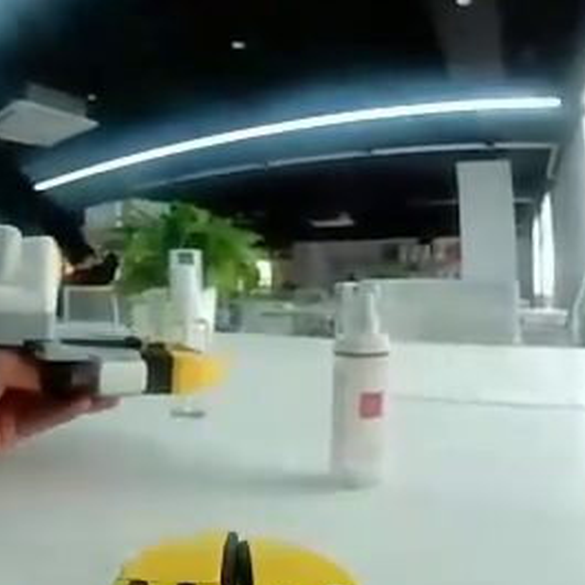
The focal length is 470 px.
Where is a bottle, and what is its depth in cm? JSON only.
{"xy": [358, 458], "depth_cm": 26.9}
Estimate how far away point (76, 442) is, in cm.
34.7
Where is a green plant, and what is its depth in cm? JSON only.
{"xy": [232, 252], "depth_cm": 95.0}
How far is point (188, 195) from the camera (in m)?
4.803
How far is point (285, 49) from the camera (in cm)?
282.9
